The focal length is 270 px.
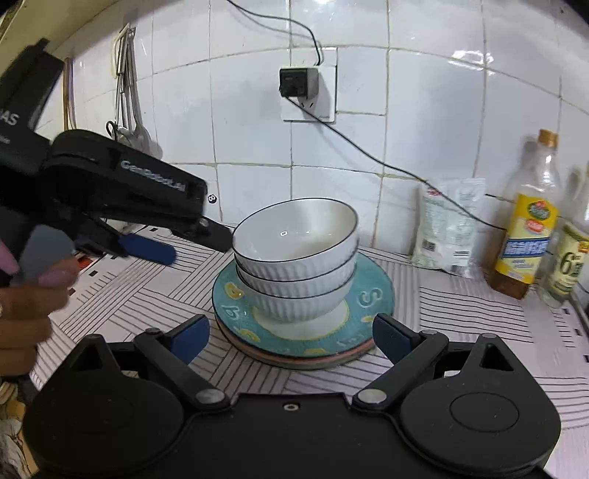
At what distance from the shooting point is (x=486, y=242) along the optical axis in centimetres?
38.8

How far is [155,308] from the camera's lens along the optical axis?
33.6 cm

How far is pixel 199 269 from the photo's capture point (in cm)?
41.6

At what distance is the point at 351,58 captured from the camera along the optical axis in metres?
0.320

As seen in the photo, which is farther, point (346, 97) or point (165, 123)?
point (165, 123)

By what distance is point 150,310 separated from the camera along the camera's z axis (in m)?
0.334

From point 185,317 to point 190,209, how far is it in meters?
0.245

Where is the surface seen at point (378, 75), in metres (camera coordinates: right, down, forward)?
(0.126, -0.260, 0.323)

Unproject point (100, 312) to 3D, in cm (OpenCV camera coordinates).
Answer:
(-27.4, 8.1, 32.1)

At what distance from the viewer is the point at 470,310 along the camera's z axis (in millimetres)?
324

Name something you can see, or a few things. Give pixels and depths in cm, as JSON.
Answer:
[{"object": "teal patterned plate", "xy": [371, 294], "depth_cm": 31.1}, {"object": "white packet", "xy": [449, 228], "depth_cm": 35.5}, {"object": "plugged socket", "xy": [298, 83], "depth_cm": 30.1}, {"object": "striped mat", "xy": [459, 324], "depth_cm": 30.5}]

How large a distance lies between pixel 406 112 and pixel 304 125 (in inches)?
6.32

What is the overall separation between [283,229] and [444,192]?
0.827 ft

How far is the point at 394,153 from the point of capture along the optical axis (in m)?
0.381

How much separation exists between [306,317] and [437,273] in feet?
0.866

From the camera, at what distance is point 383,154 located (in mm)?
388

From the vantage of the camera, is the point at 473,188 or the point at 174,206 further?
the point at 473,188

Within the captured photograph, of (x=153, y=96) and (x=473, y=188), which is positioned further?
(x=153, y=96)
